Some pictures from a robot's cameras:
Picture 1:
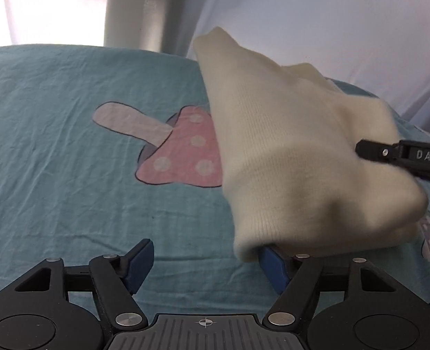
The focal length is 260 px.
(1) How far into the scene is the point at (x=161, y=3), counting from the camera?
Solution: 31 centimeters
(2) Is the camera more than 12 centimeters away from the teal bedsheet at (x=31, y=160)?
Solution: yes
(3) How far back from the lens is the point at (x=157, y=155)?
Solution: 21 centimeters
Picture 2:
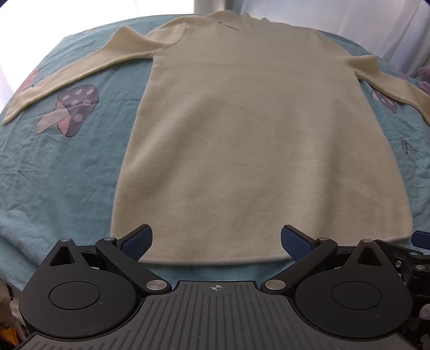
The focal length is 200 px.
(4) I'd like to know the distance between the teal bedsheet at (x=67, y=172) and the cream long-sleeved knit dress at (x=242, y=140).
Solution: 22 centimeters
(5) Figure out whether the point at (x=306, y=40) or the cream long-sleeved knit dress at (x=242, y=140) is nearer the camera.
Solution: the cream long-sleeved knit dress at (x=242, y=140)
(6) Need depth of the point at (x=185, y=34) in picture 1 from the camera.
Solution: 37 centimeters
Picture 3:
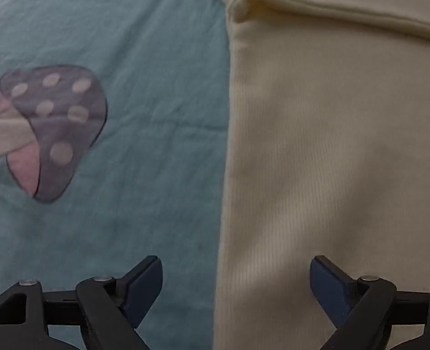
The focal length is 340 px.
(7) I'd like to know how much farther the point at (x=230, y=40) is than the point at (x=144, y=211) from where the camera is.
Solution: 6 centimeters
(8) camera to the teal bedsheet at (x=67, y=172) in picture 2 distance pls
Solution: 21 centimeters
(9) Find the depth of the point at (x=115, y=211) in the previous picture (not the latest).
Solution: 17 centimeters
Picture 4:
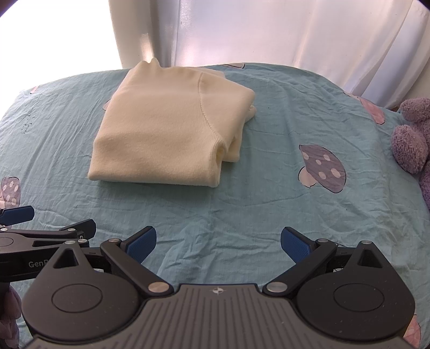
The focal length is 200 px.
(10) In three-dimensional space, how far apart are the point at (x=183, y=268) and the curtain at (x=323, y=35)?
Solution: 58 centimeters
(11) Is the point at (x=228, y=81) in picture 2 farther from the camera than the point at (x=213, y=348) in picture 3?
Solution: yes
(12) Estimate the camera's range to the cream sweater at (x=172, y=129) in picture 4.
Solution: 25 centimeters
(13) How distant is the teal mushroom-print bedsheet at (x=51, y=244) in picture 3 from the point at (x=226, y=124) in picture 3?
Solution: 13 centimeters
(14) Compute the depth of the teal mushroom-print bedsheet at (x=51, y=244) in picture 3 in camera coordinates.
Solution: 18 centimeters
